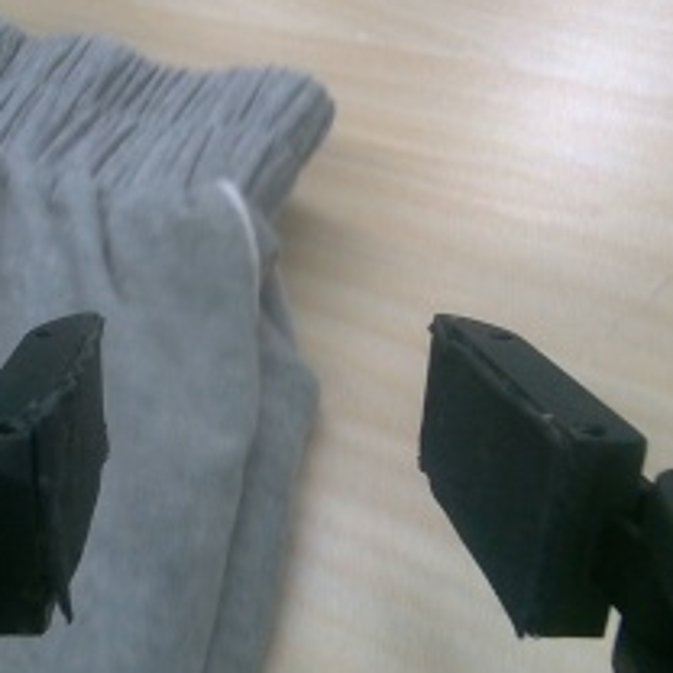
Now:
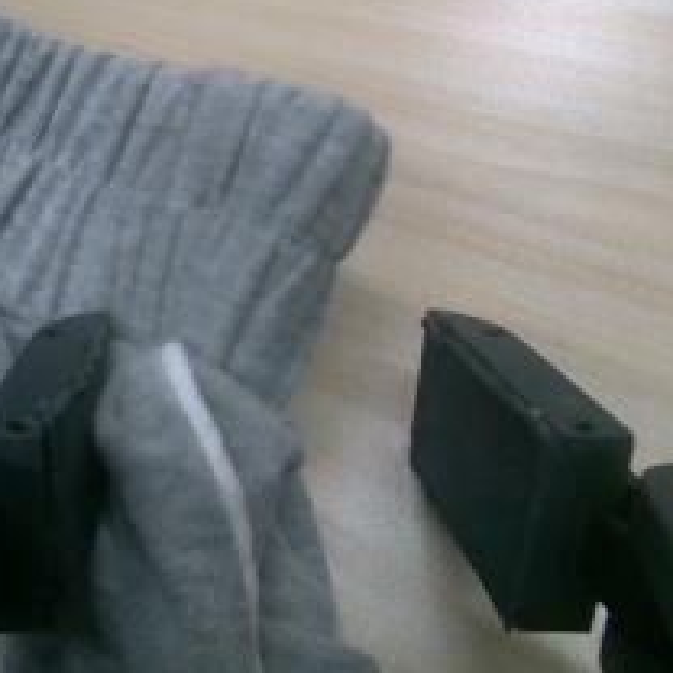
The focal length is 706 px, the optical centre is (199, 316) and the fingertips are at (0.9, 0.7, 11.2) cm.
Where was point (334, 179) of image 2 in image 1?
[305, 112]
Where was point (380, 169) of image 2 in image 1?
[330, 114]
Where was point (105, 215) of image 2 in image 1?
[168, 137]
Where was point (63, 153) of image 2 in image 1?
[153, 114]
